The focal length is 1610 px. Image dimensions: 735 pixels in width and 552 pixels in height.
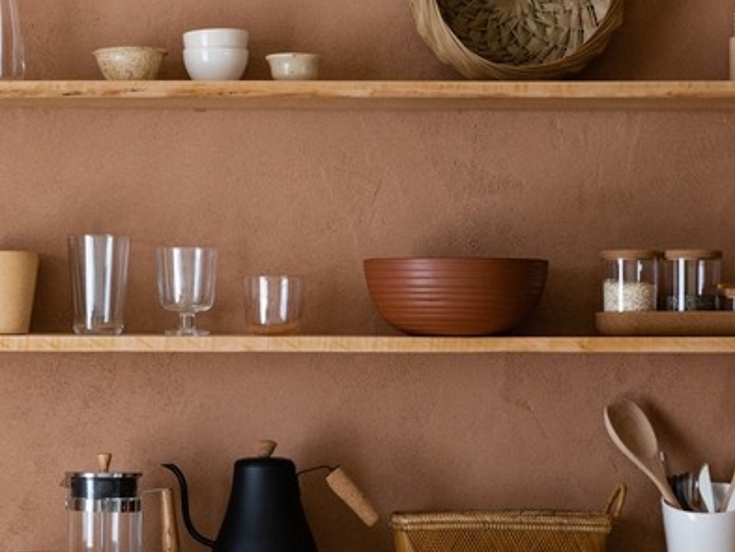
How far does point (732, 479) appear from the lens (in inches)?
106

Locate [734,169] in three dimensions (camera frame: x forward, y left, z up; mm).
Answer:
(2724, -627, 182)

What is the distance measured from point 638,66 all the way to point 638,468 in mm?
685

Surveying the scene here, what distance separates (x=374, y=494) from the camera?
2.72 metres

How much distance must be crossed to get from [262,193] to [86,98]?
34cm

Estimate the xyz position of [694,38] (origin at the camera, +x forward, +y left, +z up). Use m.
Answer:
(2.73, -0.56, 0.41)

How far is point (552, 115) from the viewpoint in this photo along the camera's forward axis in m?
2.72

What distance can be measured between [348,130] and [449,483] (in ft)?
2.04

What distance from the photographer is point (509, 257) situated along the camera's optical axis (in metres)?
2.72

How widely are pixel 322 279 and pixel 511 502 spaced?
1.62ft

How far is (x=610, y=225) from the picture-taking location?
2.72 m

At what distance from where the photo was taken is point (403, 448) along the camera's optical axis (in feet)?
8.93

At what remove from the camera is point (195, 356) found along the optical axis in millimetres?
2731

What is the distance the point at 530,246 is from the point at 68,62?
831 mm

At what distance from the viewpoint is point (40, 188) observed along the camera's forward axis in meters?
2.73

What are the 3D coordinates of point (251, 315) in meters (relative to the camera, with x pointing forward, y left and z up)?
(2.59, 0.18, -0.06)

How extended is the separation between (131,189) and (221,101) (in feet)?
0.84

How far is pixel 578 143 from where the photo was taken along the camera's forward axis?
2.73 meters
